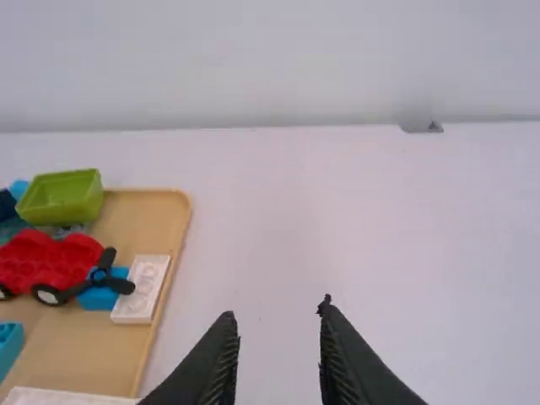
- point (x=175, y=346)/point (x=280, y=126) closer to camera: point (x=175, y=346)
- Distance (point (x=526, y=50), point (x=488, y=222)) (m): 0.328
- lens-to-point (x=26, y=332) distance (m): 0.260
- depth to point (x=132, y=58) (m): 0.488
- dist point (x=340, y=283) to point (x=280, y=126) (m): 0.342
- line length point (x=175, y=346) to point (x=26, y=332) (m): 0.121
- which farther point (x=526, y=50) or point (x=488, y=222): point (x=526, y=50)
